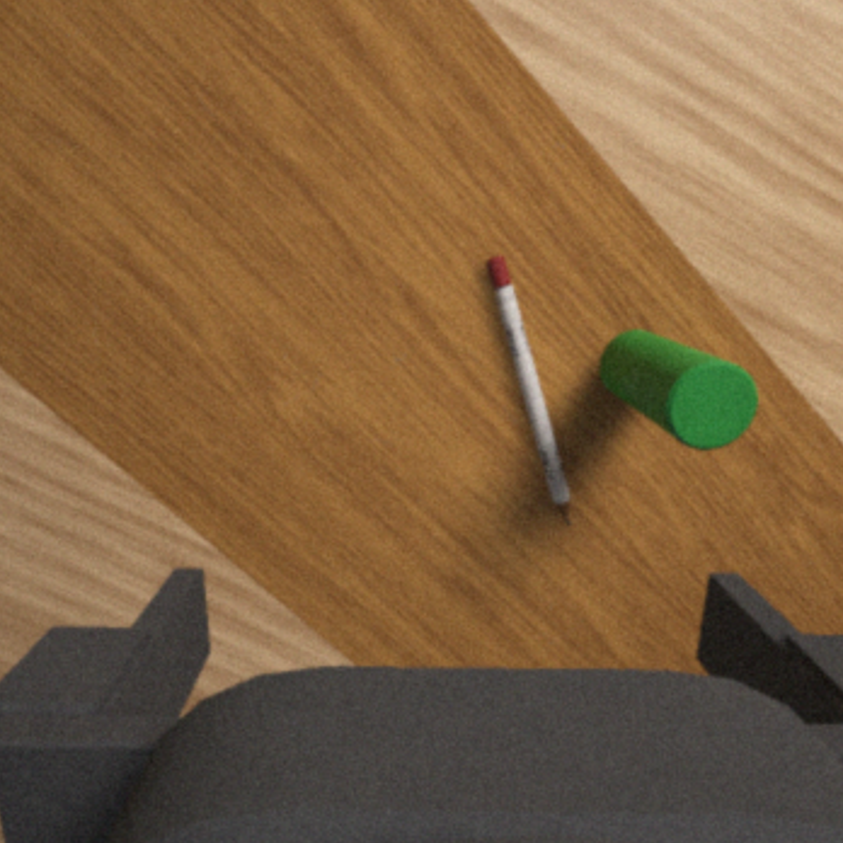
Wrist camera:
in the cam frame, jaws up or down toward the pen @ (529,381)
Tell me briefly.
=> Up.
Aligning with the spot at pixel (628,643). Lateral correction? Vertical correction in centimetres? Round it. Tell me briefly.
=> The offset is 9 centimeters to the right and 10 centimeters down.
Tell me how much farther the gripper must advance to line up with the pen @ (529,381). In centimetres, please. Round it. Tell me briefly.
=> It's 15 centimeters.
